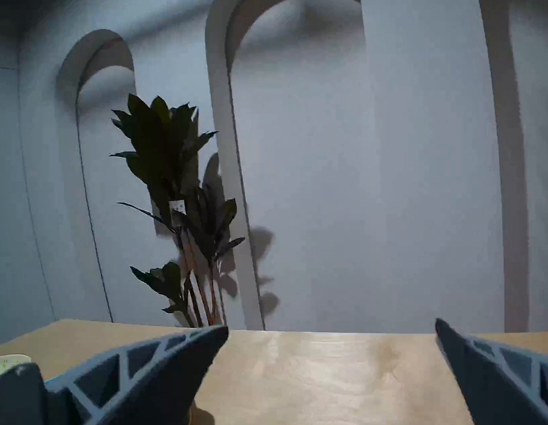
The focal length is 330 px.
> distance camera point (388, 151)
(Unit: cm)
137.4 cm
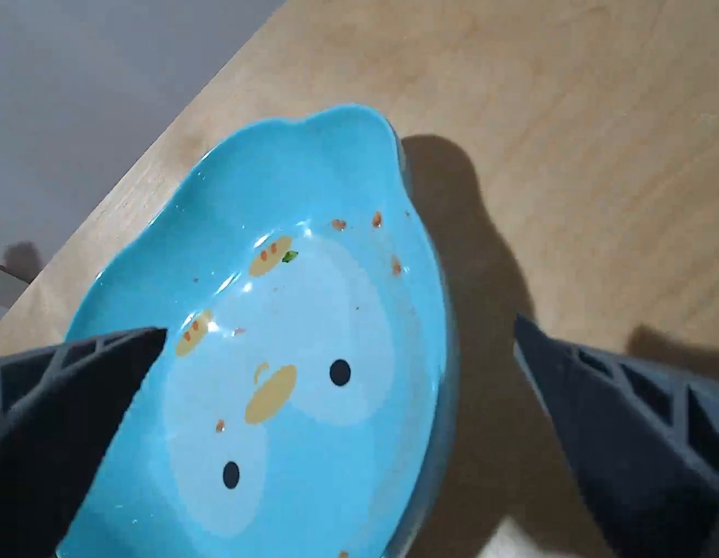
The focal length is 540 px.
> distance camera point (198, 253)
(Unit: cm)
29.2 cm
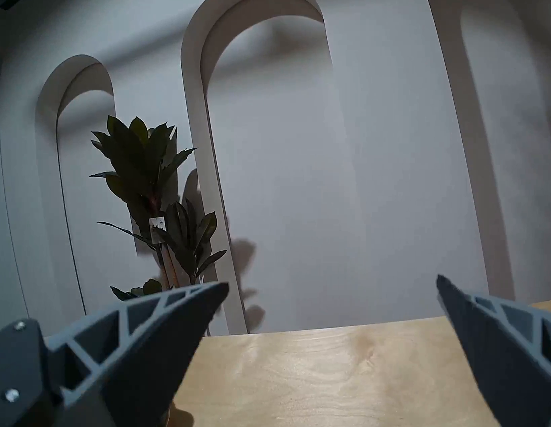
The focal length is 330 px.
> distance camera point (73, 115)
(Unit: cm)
231.4 cm
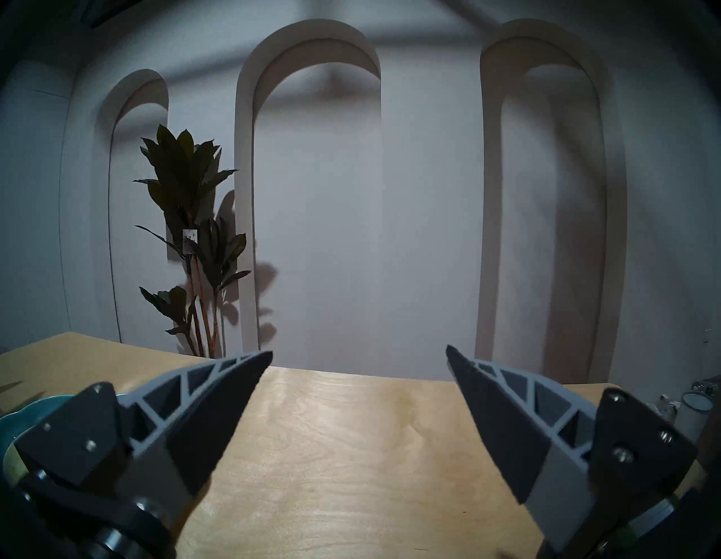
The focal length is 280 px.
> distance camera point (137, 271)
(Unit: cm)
184.2 cm
